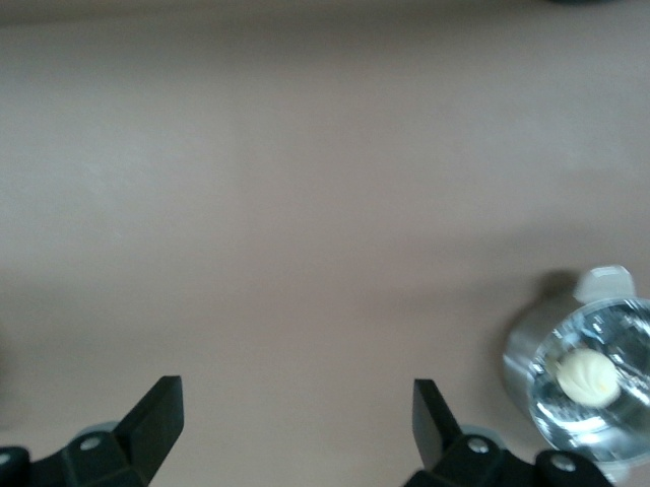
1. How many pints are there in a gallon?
Eight pints
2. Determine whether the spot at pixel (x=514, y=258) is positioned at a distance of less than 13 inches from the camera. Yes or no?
no
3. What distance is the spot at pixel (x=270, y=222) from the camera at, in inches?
approx. 22.0 inches
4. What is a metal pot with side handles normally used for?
It is normally used for cooking food on a stove.
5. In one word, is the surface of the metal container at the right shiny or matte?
Shiny
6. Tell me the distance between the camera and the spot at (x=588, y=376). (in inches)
approx. 21.8 inches
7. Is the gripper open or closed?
It is open.
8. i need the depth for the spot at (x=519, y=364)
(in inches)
approx. 21.5 inches
